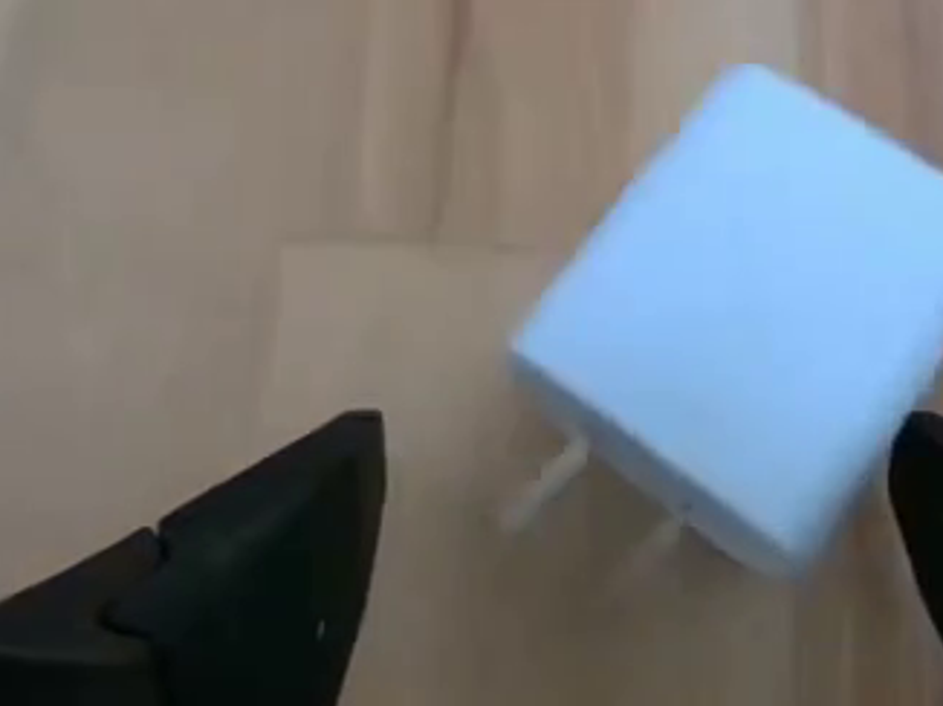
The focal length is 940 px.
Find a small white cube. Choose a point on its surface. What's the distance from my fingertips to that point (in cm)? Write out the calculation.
Where the fingertips would meet: at (634, 450), depth ≈ 10.9 cm
Small white cube: at (756, 311), depth ≈ 10.0 cm
Ahead = object depth - fingertip depth = 10.0 - 10.9 = -0.9 cm
Right of the fingertips ≈ 1.2 cm
Down from the fingertips ≈ -1.6 cm
Straight-line distance = sqrt(ahead^2 + right^2 + down^2) = sqrt((-0.9)^2 + 1.2^2 + (-1.6)^2) = 2.2 cm
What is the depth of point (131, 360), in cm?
12.7
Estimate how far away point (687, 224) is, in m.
0.104
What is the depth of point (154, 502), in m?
0.121
